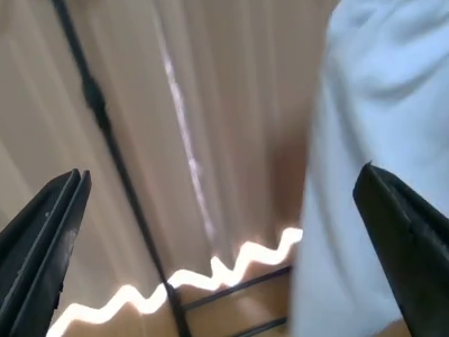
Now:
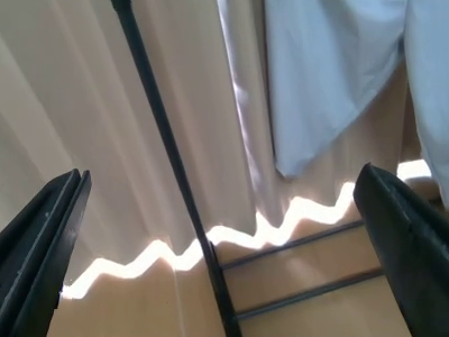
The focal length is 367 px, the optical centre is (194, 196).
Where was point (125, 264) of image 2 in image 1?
[98, 308]
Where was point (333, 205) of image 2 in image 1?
[276, 248]
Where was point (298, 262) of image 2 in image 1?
[249, 301]
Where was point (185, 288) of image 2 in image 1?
[152, 329]
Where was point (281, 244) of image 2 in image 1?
[234, 285]
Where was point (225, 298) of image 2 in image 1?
[187, 336]
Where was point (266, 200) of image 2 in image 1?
[220, 245]
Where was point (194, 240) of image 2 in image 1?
[160, 284]
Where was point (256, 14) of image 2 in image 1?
[206, 109]
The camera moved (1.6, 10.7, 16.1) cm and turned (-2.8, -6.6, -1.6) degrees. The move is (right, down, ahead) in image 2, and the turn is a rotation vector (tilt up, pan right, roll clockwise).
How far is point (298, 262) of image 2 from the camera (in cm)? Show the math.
In image 1: (249, 301)
Lens distortion: small
Without the rotation = (249, 301) rotated by (2.8, 6.6, 1.6) degrees = (289, 286)
Disparity in y = 286 − 262 = 24 px
Pixels from centre = 286 − 196 = 90 px
Depth = (focal length × move down − pixels from centre × move ahead) ÷ disparity = (367 × 10.7 − 90 × 16.1) ÷ 24 = (3926.9 − 1449) ÷ 24 = 2477.9 ÷ 24 = 103.2 cm
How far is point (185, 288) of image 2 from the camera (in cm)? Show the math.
In image 1: (152, 329)
Lens distortion: small
Without the rotation = (152, 329) rotated by (2.8, 6.6, 1.6) degrees = (191, 308)
Disparity in y = 308 − 288 = 20 px
Pixels from centre = 308 − 196 = 112 px
Depth = (focal length × move down − pixels from centre × move ahead) ÷ disparity = (367 × 10.7 − 112 × 16.1) ÷ 20 = (3926.9 − 1803.2) ÷ 20 = 2123.7 ÷ 20 = 106.2 cm
